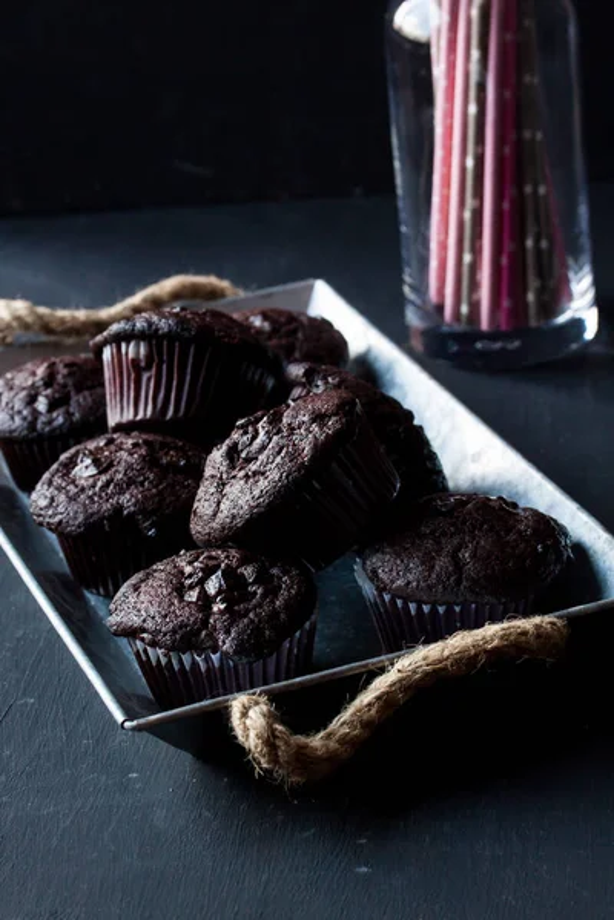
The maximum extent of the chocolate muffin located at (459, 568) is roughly 0.08 metres.
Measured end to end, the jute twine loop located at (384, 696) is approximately 0.11 metres.
